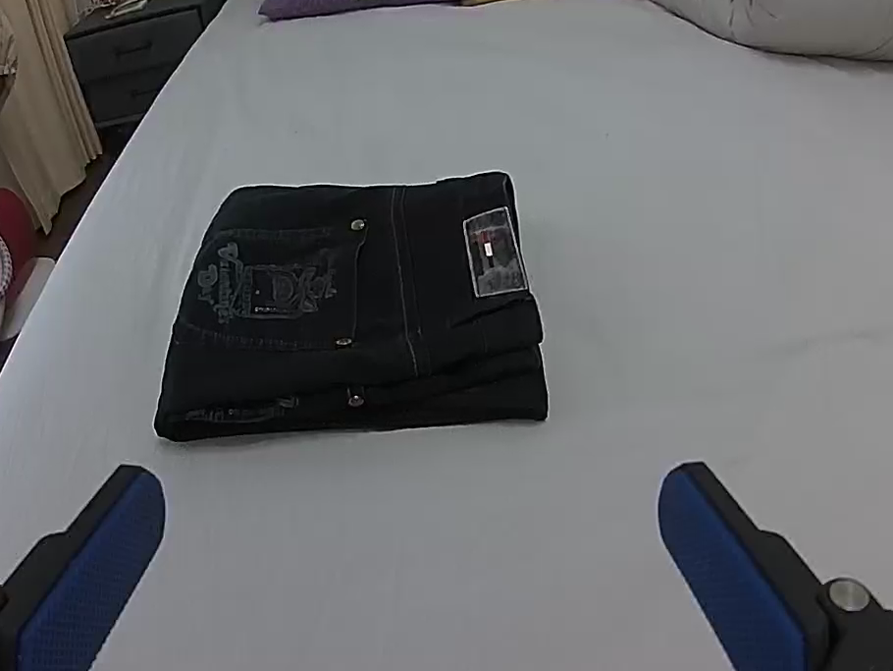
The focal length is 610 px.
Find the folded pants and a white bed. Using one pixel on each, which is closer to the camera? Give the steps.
Folded pants: at (355, 304), depth ≈ 37.4 cm
White bed: at (753, 250), depth ≈ 47.7 cm
Comparison: 37.4 < 47.7
Closer: folded pants
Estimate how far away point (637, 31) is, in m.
0.96
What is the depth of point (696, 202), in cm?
53.8
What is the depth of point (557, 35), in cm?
94.6
